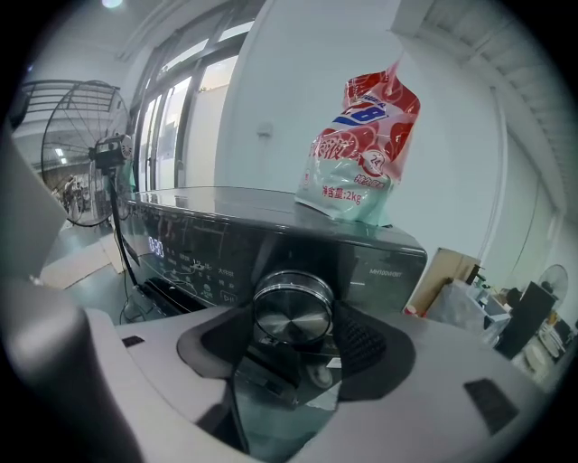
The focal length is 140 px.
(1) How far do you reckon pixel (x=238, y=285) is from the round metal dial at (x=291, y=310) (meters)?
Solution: 0.052 m
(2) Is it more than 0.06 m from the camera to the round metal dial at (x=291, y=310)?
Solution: yep
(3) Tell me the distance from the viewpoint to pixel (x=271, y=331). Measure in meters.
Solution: 0.094 m
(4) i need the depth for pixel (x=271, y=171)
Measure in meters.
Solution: 0.851 m
